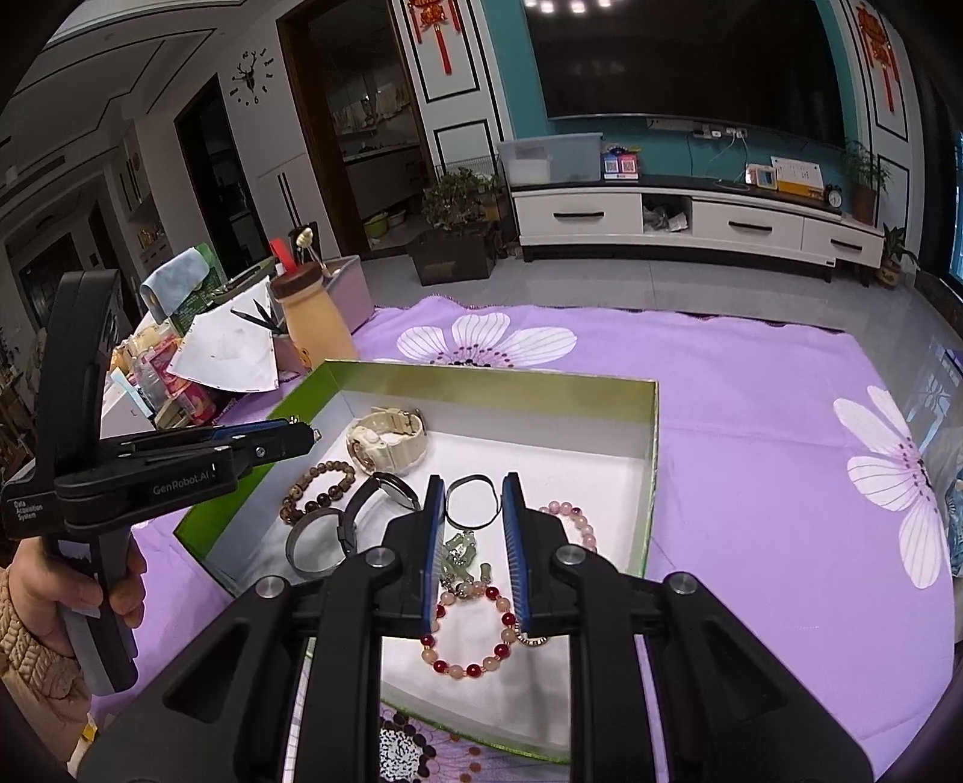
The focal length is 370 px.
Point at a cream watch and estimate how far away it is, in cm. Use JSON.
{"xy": [396, 455], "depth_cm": 27.4}
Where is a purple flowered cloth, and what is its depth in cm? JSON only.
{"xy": [760, 499], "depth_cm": 19.6}
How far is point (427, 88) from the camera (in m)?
1.527
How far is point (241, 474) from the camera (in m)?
0.149
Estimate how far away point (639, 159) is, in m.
1.491
